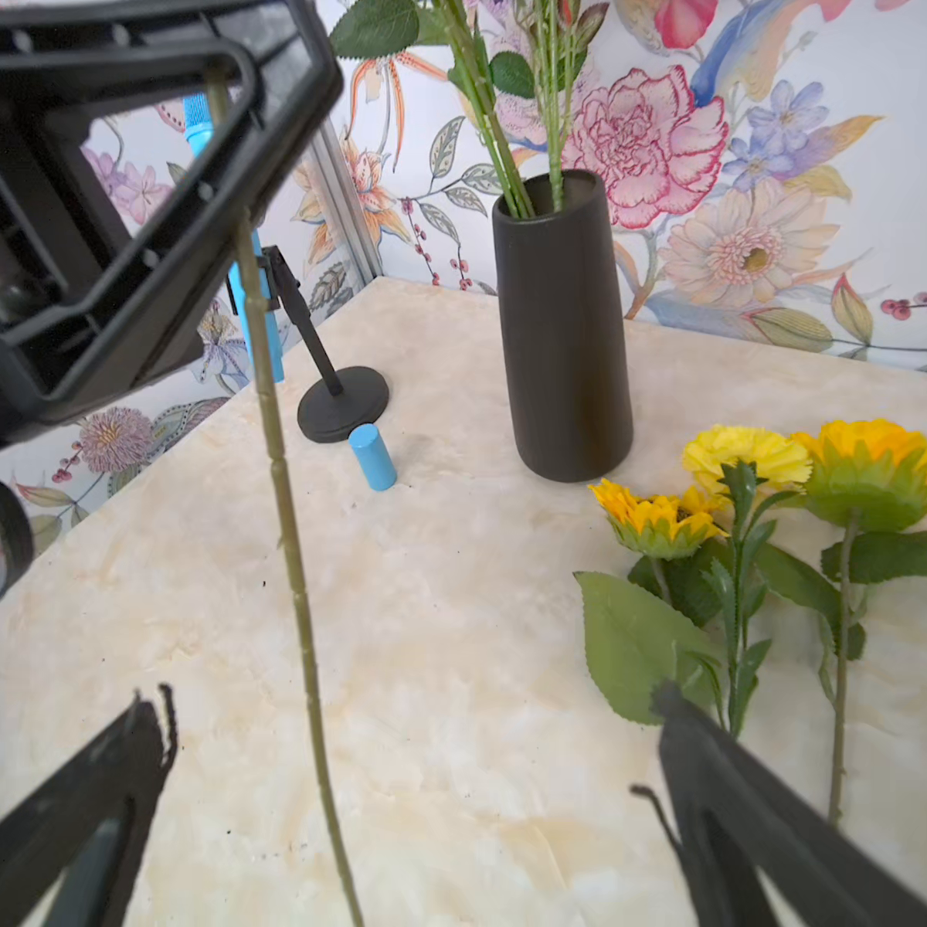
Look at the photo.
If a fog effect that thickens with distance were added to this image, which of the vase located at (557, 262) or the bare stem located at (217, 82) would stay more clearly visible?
The bare stem.
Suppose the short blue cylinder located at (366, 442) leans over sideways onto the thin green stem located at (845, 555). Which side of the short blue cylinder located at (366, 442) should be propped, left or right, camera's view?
Right.
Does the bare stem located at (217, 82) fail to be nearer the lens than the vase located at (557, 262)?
No.
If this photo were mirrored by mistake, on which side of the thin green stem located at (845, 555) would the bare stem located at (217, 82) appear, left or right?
Right.
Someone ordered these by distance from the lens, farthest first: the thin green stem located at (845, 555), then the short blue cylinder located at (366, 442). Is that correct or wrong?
Wrong.
